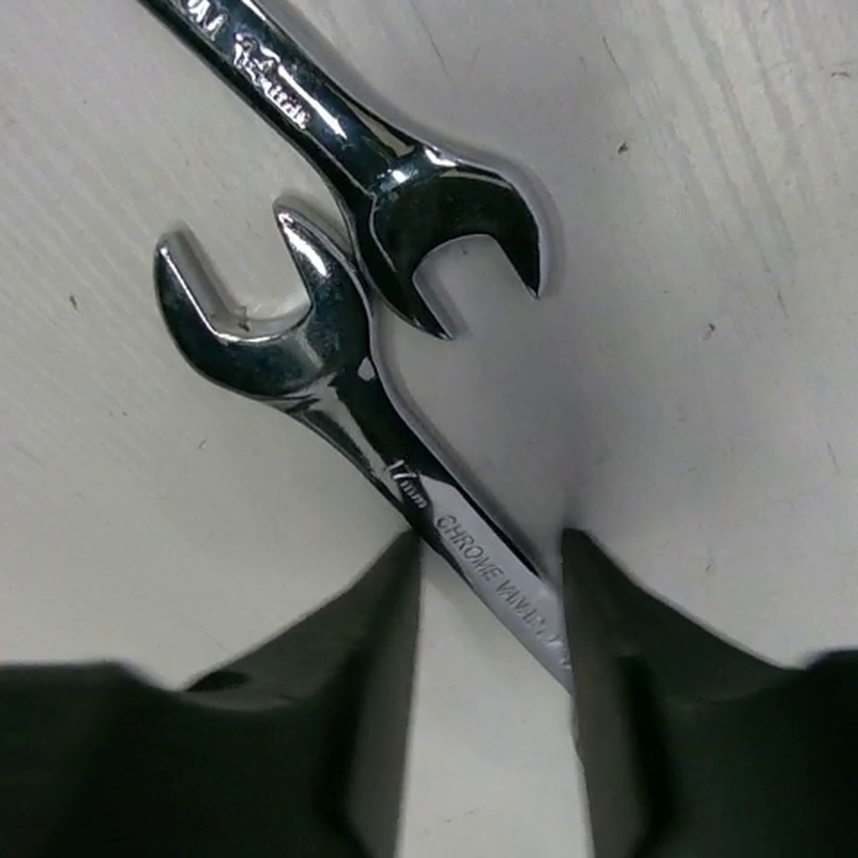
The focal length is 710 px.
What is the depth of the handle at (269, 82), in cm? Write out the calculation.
True size ~ 1.0 cm
Edges: (251, 102), (303, 48)
Size in the image = sqrt((303 - 251)**2 + (102 - 48)**2) = 75 px
Depth = focal length * true size / size in the image = 710 * 1.0 / 75 = 9.5 cm
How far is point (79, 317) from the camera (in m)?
0.116
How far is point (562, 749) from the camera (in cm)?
19.8
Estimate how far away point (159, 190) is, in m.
0.103
